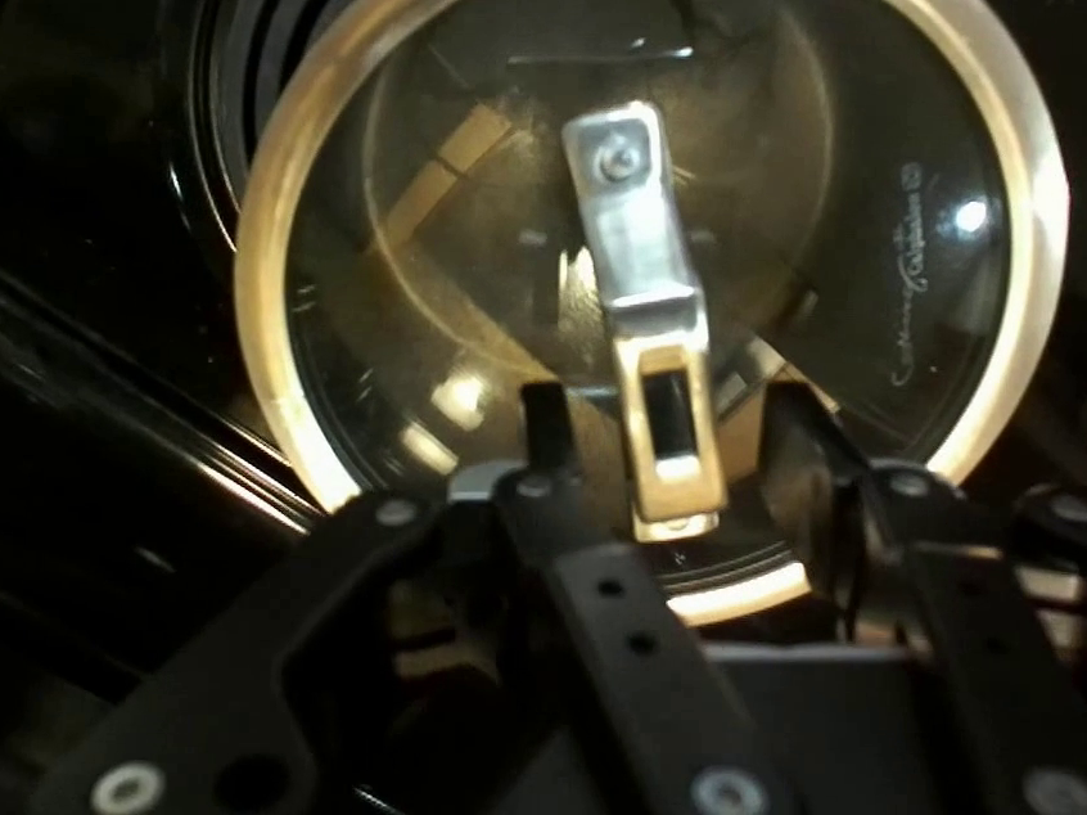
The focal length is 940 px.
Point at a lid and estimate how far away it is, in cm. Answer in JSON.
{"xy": [852, 206], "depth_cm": 27.7}
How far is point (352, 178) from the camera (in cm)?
29.0
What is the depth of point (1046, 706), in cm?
7.9
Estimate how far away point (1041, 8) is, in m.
0.294
